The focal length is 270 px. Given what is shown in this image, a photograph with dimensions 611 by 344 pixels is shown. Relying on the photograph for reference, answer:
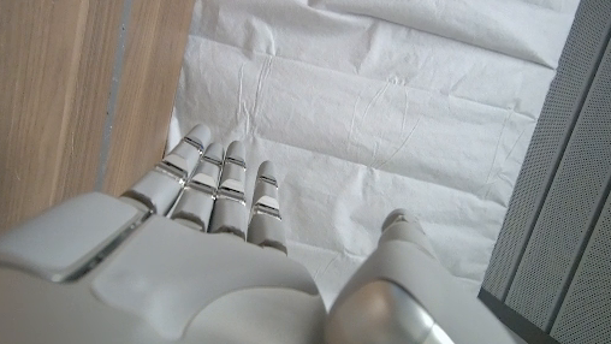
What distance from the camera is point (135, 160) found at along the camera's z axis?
44.8cm

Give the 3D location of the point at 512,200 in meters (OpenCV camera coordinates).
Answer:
(0.978, 0.125, 1.386)

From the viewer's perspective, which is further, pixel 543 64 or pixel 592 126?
pixel 592 126

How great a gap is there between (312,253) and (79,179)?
19.76 inches

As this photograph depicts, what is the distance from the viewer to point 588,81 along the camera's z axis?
49.49 inches

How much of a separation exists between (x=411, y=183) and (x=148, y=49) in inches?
24.36

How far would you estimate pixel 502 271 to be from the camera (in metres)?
1.42

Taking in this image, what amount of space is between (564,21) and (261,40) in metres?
0.69

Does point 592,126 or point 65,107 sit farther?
point 592,126

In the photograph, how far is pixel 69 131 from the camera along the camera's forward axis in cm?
26.1

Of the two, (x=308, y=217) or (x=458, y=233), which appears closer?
(x=308, y=217)

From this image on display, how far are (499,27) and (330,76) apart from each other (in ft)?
1.27

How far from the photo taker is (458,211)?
717mm

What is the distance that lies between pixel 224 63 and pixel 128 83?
0.878ft

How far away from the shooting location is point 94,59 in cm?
27.6

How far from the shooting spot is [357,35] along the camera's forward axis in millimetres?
626

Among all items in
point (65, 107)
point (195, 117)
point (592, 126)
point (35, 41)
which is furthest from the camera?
point (592, 126)

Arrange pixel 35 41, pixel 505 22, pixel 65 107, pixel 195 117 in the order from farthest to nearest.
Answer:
1. pixel 505 22
2. pixel 195 117
3. pixel 65 107
4. pixel 35 41

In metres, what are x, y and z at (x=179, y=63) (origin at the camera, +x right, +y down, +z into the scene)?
(-0.275, -0.219, 0.557)

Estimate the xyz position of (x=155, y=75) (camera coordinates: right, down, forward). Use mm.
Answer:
(-267, -159, 449)

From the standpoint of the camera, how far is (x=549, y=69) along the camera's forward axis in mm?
690

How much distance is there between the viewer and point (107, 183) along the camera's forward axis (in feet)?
1.20

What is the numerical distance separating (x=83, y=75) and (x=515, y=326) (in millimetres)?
1753
